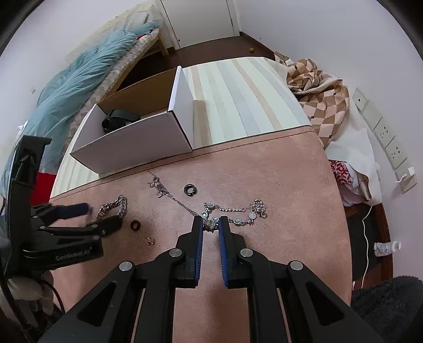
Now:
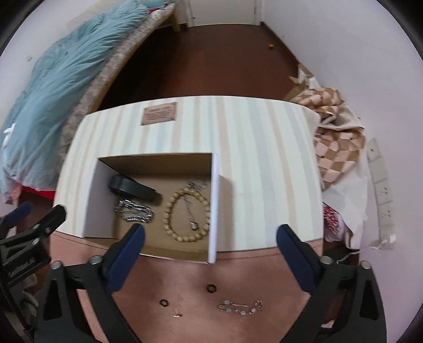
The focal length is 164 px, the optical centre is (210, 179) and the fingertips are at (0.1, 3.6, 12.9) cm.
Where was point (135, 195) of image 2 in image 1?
[122, 118]
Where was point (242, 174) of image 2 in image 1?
[213, 95]
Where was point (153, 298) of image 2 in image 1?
[123, 223]
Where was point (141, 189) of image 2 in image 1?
[127, 114]
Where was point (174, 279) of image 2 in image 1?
[148, 191]
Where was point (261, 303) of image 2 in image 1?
[262, 204]
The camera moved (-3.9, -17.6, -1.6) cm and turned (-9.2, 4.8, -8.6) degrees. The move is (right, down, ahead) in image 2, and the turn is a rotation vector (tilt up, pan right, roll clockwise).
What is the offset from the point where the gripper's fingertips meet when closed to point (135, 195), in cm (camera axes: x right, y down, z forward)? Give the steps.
In image 1: (122, 118)
Lens distortion: too large to triangulate
Estimated depth ≈ 20.8 cm
Right of the camera ≈ -10.3 cm
Down from the camera ≈ 2.2 cm
From the fingertips = (right, down, depth) - fingertips = (-10.3, 2.2, 20.8) - (0.1, 3.6, 12.9) = (-10.4, -1.4, 7.9) cm
Between the fingers? no
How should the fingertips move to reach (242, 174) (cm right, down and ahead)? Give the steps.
In image 1: (213, 95)
Lens distortion: too large to triangulate
Estimated depth ≈ 24.6 cm
Right of the camera = (x - centre x) · depth / focal length = (242 - 210) · 24.6 / 164 = 4.8 cm
Down from the camera = (y - centre y) · depth / focal length = (174 - 179) · 24.6 / 164 = -0.8 cm
From the fingertips = (right, down, depth) - fingertips = (4.8, -0.8, 24.6) - (0.1, 3.6, 12.9) = (4.7, -4.4, 11.7) cm
Between the fingers? no
